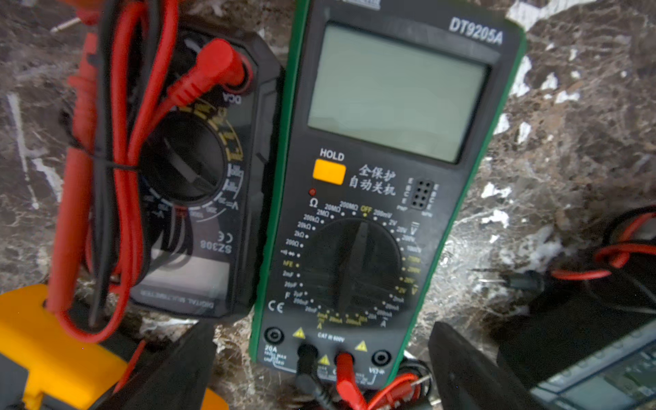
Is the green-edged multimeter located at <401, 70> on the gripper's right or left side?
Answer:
That's right.
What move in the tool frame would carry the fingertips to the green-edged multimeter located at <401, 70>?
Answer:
The gripper should go 30mm right, 91mm up and 33mm forward.
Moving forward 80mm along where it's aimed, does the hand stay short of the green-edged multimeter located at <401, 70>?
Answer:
no
